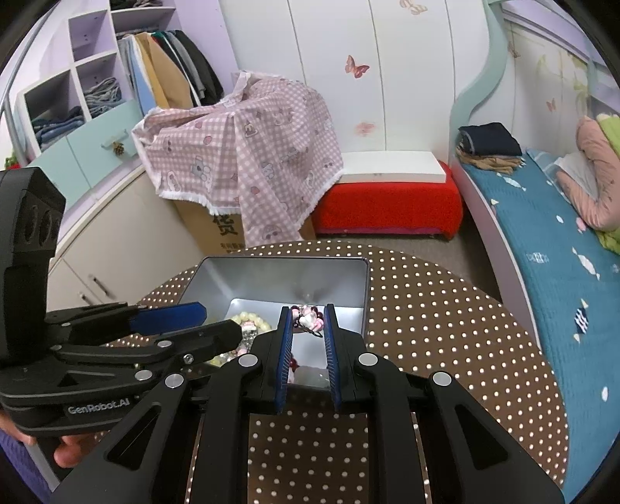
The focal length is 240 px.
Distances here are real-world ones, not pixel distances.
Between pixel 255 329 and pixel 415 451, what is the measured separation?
0.188 meters

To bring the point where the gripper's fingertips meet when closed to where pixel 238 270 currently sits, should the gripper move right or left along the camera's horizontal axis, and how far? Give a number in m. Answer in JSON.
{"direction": "left", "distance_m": 0.061}

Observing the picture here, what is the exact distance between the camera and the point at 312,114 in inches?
36.54

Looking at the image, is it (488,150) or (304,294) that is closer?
(304,294)

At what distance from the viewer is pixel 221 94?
3.351 ft

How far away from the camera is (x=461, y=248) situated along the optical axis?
1104 millimetres

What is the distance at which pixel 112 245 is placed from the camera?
62.1 cm

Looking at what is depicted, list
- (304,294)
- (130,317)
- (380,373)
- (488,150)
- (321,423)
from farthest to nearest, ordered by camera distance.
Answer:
(488,150) > (304,294) > (321,423) > (130,317) > (380,373)

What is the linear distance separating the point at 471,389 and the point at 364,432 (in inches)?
3.56

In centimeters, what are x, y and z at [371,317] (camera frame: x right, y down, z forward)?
(5.8, 5.2, 20.4)

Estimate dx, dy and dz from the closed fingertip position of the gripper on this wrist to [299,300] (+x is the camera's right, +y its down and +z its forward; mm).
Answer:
(-7, 4, 97)

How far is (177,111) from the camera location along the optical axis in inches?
28.18

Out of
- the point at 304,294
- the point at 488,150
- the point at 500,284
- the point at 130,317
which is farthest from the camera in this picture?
the point at 488,150

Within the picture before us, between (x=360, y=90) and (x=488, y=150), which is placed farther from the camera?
(x=360, y=90)

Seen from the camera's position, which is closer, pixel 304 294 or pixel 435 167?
pixel 304 294

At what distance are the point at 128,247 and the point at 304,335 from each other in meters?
0.811

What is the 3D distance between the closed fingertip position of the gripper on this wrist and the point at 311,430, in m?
0.092

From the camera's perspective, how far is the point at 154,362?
80 mm

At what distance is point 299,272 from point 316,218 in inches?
41.14

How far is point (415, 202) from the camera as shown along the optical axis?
1023mm

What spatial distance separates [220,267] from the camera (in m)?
0.208

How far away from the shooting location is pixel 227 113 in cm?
55.8

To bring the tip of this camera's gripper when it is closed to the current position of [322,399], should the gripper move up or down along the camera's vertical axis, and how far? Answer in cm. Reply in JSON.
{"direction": "down", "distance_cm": 7.1}

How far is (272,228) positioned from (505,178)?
1051 millimetres

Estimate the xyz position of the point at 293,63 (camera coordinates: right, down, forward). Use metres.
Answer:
(-0.063, -1.028, 0.953)

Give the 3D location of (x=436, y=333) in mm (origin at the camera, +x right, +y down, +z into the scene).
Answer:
(111, 64, 176)

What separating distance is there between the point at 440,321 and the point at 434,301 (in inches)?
0.86
